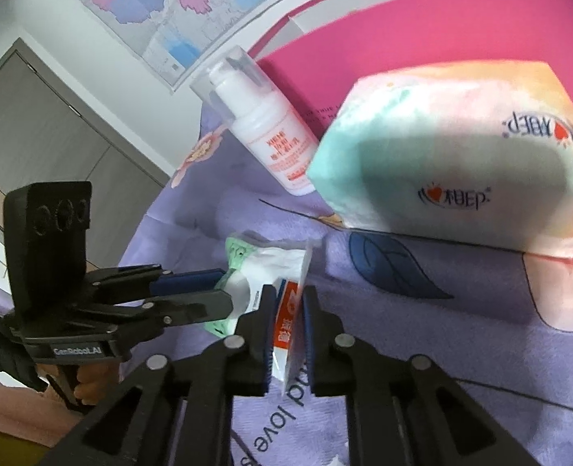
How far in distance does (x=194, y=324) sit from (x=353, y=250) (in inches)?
5.64

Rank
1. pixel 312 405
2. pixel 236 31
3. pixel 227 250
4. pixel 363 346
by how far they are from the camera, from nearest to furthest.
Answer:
pixel 363 346 < pixel 312 405 < pixel 227 250 < pixel 236 31

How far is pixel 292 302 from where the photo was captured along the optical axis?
0.122 meters

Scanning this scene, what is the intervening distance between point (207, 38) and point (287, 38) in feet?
0.973

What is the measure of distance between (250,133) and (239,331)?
0.121 m

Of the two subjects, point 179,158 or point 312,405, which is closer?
point 312,405

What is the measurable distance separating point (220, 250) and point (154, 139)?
4.021ft

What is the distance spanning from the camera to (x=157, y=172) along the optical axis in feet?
4.380

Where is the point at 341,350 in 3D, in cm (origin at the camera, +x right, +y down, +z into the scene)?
(1.7, 3.8, 7.2)

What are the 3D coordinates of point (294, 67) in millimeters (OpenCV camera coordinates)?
(5, -116, 148)

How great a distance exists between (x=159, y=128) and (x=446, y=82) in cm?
117.6

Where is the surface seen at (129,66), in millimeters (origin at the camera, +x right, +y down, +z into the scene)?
(-543, -571, 594)

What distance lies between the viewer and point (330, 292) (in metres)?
0.130

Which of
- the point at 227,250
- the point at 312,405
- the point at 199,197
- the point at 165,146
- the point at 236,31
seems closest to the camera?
the point at 312,405

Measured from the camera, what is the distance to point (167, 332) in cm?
20.4

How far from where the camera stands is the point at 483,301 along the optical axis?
7.5 cm

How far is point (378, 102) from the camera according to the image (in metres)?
0.098

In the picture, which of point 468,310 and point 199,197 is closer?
point 468,310

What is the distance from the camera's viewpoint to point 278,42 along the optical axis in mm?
235

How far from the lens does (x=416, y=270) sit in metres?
0.097

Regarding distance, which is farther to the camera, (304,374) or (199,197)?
(199,197)

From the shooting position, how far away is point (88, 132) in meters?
0.992

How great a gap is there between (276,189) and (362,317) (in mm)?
134
